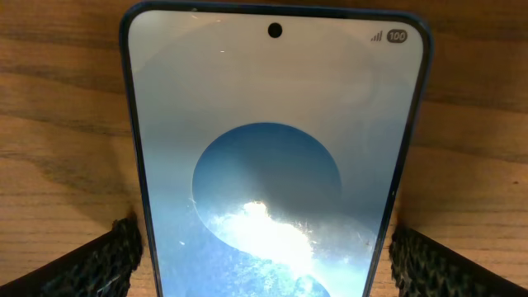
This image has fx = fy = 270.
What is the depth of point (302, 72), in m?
0.068
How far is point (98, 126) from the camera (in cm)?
8.0
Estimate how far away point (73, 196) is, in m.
0.089
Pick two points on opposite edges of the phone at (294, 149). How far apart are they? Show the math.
Physical span ≈ 7.8 cm
Edges: (136, 149), (407, 149)
Span in pixels = 407 - 136 = 271 px
